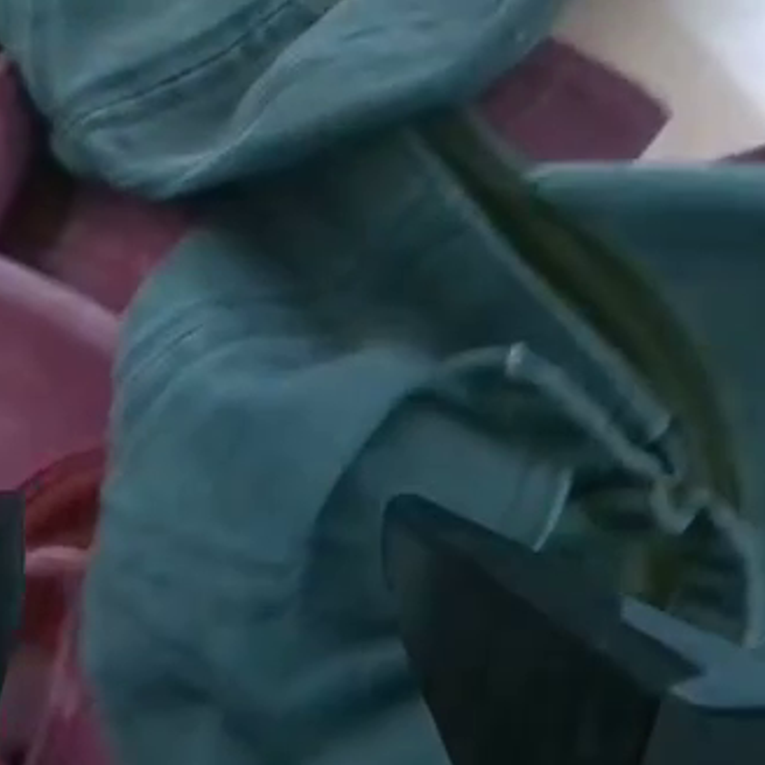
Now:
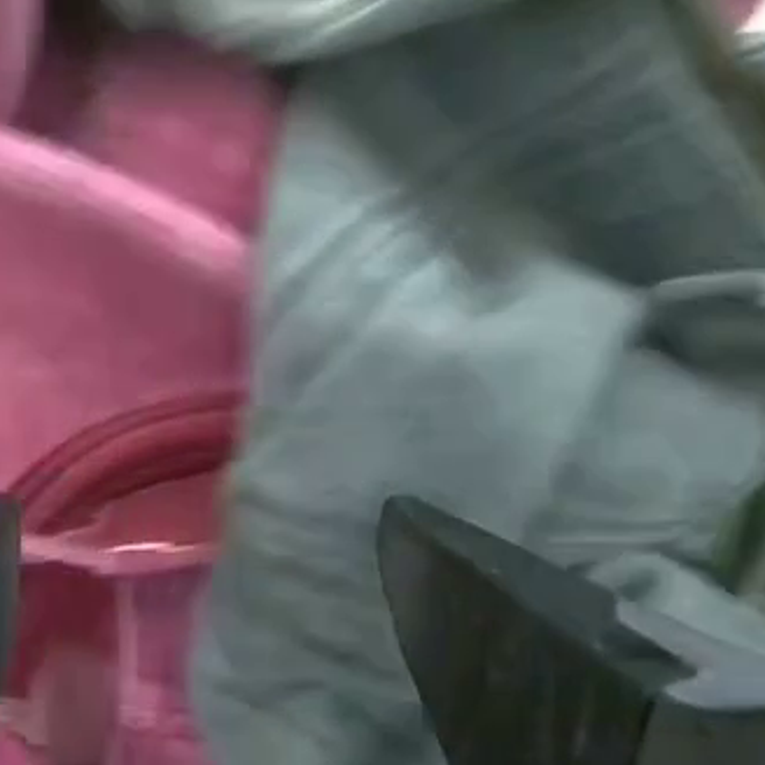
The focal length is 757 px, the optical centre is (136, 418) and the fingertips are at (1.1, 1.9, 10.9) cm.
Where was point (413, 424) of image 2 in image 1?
[207, 460]
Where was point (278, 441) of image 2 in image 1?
[121, 470]
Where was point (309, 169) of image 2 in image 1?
[178, 271]
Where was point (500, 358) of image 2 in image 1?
[270, 408]
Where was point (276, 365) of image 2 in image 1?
[119, 412]
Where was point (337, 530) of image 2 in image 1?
[165, 540]
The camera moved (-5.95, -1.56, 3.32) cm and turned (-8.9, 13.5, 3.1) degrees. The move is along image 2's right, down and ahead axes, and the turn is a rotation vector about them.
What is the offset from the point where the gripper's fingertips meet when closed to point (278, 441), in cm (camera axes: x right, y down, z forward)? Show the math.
Same point in image 1: (121, 470)
Lens distortion: small
Without the rotation = (121, 470) rotated by (8.9, -13.5, -3.1) degrees = (-62, 357)
Disparity in x = -62 − 278 = -340 px
Pixels from centre = -62 − 136 = -198 px
Depth = (focal length × move right − pixels from centre × move ahead) ÷ disparity = (757 × (-5.95) − (-198) × 3.32) ÷ (-340) = (-4504.15 − (-657.36)) ÷ (-340) = -3846.79 ÷ (-340) = 11.3 cm
Right of the camera = (x − centre x) × depth ÷ focal length = (278 − 136) × 11.3 ÷ 757 = 2.1 cm
Down from the camera = (y − centre y) × depth ÷ focal length = (441 − 418) × 11.3 ÷ 757 = 0.3 cm
Offset = (right, down, depth) − fingertips = (2.1, 0.3, 11.3) − (1.1, 1.9, 10.9) = (1.0, -1.6, 0.4) cm
If I closed now, would that point be between the fingertips? maybe
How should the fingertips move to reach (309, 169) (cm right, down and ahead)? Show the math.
Same point in image 1: (178, 271)
Lens distortion: small
Without the rotation = (178, 271) rotated by (8.9, -13.5, -3.1) degrees = (-16, 143)
Disparity in x = -16 − 309 = -325 px
Pixels from centre = -16 − 136 = -152 px
Depth = (focal length × move right − pixels from centre × move ahead) ÷ disparity = (757 × (-5.95) − (-152) × 3.32) ÷ (-325) = (-4504.15 − (-504.64)) ÷ (-325) = -3999.51 ÷ (-325) = 12.3 cm
Right of the camera = (x − centre x) × depth ÷ focal length = (309 − 136) × 12.3 ÷ 757 = 2.8 cm
Down from the camera = (y − centre y) × depth ÷ focal length = (169 − 418) × 12.3 ÷ 757 = -4.0 cm
Offset = (right, down, depth) − fingertips = (2.8, -4.0, 12.3) − (1.1, 1.9, 10.9) = (1.7, -5.9, 1.4) cm
If I closed now, would that point be between the fingertips? no
